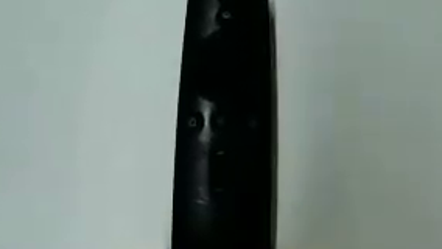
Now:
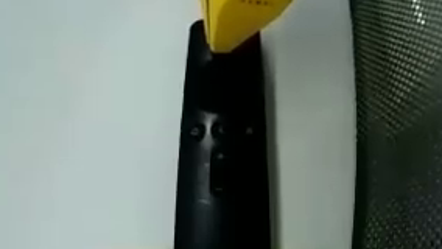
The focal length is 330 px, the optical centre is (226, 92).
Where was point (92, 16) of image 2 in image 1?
out of view
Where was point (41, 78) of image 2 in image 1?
out of view
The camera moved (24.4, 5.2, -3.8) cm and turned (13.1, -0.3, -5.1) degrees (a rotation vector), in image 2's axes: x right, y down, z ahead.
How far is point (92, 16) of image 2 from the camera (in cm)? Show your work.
Match in image 1: out of view, so can't triangulate
Estimated depth ~ 19.6 cm
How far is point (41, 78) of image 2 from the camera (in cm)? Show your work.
Match in image 1: out of view, so can't triangulate
Estimated depth ~ 17.2 cm
